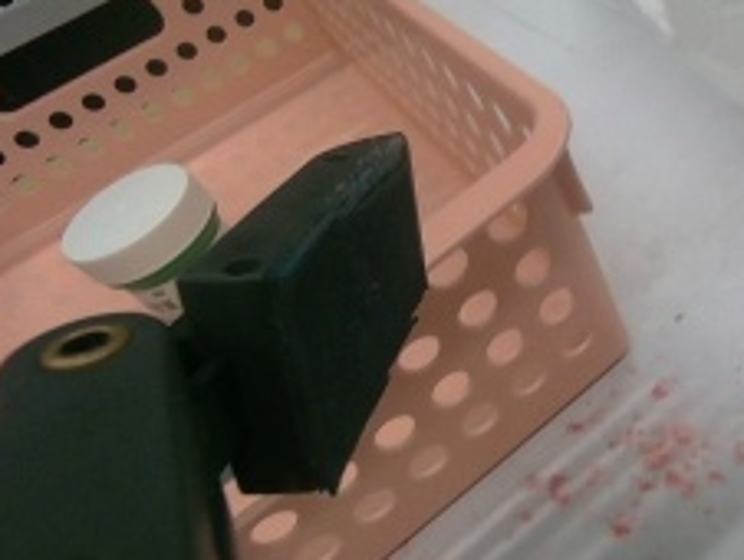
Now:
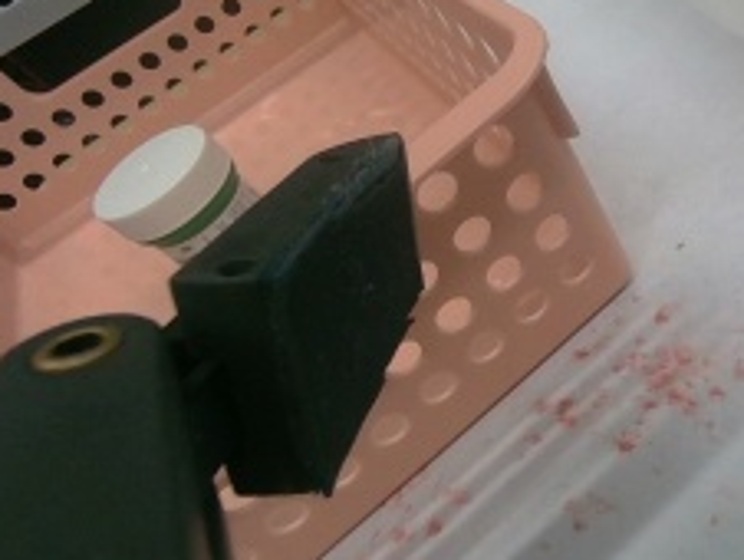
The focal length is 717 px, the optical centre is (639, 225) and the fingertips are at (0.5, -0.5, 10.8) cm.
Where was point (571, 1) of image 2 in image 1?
[566, 52]
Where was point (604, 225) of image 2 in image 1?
[606, 298]
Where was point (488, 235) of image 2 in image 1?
[494, 309]
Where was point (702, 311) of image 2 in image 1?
[701, 388]
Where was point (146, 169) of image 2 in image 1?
[122, 208]
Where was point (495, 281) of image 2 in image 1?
[495, 354]
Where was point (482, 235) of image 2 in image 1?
[487, 309]
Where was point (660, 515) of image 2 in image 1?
out of view
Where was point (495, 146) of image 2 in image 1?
[510, 223]
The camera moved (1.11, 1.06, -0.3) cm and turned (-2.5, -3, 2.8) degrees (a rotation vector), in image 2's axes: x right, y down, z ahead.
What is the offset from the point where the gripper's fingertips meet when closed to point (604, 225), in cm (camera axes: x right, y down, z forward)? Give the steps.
Same point in image 1: (606, 298)
Lens distortion: small
With the camera's turn undone = (606, 298) rotated by (2.5, 3, -2.8) degrees = (646, 267)
Parallax in x = 646 - 604 = 42 px
Pixels from centre = 646 - 639 = 7 px
Depth = (focal length * move right - pixels from centre * move ahead) / parallax = (717 * 1.11 - 7 * (-0.3)) / 42 = (795.87 - (-2.1)) / 42 = 797.97 / 42 = 19.0 cm
Right of the camera = (x - centre x) * depth / focal length = (604 - 639) * 19.0 / 717 = -0.9 cm
Down from the camera = (y - centre y) * depth / focal length = (225 - 225) * 19.0 / 717 = 0.0 cm
Offset = (right, down, depth) - fingertips = (-0.9, 0.0, 19.0) - (0.5, -0.5, 10.8) = (-1.4, 0.5, 8.2) cm
Between the fingers? no
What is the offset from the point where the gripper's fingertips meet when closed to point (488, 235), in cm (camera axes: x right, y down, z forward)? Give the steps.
Same point in image 1: (494, 309)
Lens distortion: small
With the camera's turn undone = (494, 309) rotated by (2.5, 3, -2.8) degrees = (537, 283)
Parallax in x = 537 - 488 = 49 px
Pixels from centre = 537 - 639 = -102 px
Depth = (focal length * move right - pixels from centre * move ahead) / parallax = (717 * 1.11 - (-102) * (-0.3)) / 49 = (795.87 - 30.6) / 49 = 765.27 / 49 = 15.6 cm
Right of the camera = (x - centre x) * depth / focal length = (488 - 639) * 15.6 / 717 = -3.3 cm
Down from the camera = (y - centre y) * depth / focal length = (235 - 225) * 15.6 / 717 = 0.2 cm
Offset = (right, down, depth) - fingertips = (-3.3, 0.2, 15.6) - (0.5, -0.5, 10.8) = (-3.8, 0.7, 4.8) cm
Between the fingers? no
